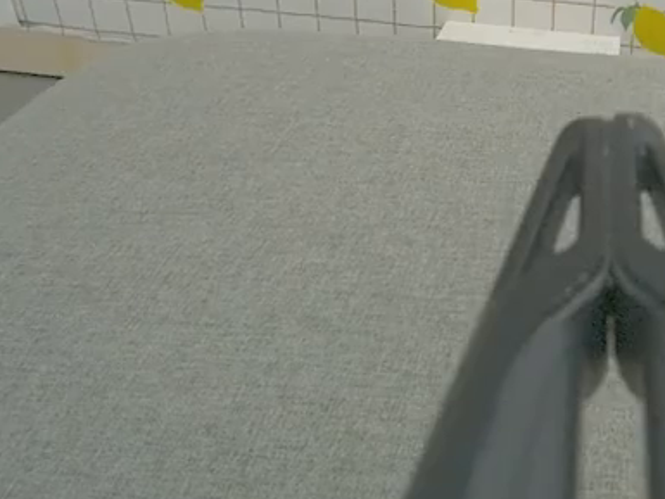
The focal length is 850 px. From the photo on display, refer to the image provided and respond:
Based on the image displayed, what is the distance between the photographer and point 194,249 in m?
0.36

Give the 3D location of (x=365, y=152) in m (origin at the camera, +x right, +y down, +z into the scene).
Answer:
(0.014, -0.044, 0.399)

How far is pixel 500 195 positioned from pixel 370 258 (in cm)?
6.2

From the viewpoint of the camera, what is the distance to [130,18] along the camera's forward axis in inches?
45.25

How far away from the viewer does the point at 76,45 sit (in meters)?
1.20

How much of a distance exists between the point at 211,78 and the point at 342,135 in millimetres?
105

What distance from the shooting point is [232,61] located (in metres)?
0.50

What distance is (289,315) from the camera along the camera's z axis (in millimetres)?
325

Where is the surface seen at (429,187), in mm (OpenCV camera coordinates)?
(40, -26, 369)

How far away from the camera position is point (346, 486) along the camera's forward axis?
27.0 centimetres

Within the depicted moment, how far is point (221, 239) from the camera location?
364 mm

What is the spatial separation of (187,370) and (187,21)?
0.88 meters

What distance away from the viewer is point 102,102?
1.592ft

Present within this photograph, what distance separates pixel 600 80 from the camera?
17.07 inches

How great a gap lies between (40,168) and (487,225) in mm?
215

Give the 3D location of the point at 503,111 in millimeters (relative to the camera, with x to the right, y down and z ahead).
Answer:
(82, -67, 413)
